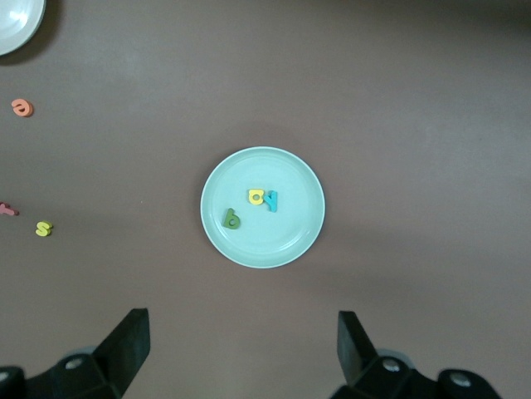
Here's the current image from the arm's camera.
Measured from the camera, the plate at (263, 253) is 0.54 meters away.
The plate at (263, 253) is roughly 0.20 meters across.
